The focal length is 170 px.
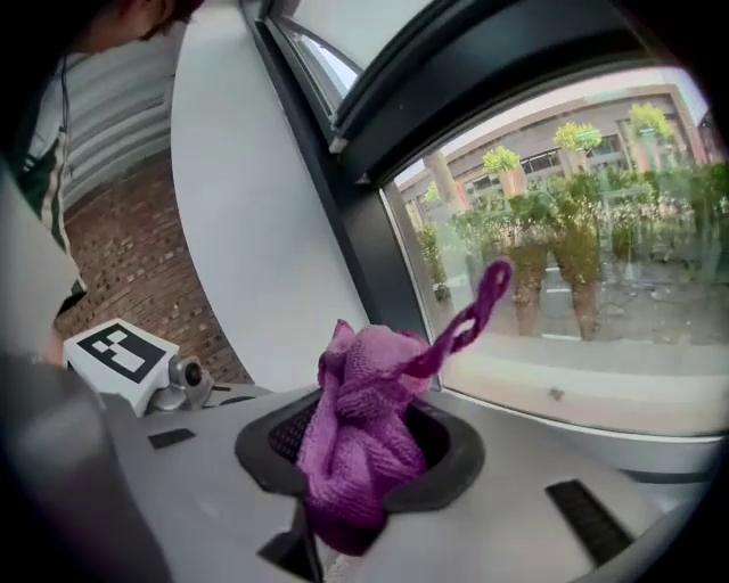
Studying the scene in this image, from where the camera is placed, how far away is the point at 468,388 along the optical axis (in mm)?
390

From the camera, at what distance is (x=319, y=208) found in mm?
309

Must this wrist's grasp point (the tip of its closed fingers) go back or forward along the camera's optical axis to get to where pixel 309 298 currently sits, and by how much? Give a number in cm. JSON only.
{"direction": "forward", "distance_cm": 21.1}

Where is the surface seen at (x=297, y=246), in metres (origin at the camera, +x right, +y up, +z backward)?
(-0.121, 0.090, -0.297)

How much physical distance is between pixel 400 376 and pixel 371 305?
25.9 centimetres

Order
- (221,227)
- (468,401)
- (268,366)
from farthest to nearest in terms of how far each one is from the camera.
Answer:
(468,401), (268,366), (221,227)

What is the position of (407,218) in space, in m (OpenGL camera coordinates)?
(0.091, 0.165, -0.340)

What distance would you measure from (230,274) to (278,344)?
14.8cm

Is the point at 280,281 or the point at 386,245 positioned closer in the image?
the point at 280,281

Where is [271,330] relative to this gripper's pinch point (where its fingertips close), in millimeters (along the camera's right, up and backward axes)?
(-160, -10, -180)

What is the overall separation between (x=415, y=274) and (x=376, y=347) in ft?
1.084

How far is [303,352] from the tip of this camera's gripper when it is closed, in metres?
0.246

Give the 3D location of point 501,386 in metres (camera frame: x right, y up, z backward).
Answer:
(0.323, -0.212, -0.313)

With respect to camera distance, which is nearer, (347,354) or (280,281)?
(347,354)

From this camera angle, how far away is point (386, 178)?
290mm

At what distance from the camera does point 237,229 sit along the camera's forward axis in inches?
9.30

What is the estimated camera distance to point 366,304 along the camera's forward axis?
1.121ft

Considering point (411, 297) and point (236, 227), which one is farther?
point (411, 297)

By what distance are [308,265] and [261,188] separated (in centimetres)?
16.5

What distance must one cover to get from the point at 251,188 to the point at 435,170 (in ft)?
1.053

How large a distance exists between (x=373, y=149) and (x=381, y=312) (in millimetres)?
282

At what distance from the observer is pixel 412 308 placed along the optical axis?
385 millimetres

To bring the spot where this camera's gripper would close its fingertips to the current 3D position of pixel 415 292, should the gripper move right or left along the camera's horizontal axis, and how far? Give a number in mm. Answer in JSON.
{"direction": "right", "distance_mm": 125}

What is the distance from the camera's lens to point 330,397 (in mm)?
77

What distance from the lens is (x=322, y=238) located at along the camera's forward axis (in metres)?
0.319

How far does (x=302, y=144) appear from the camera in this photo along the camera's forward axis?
10.42 inches

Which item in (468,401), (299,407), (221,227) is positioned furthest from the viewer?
(468,401)
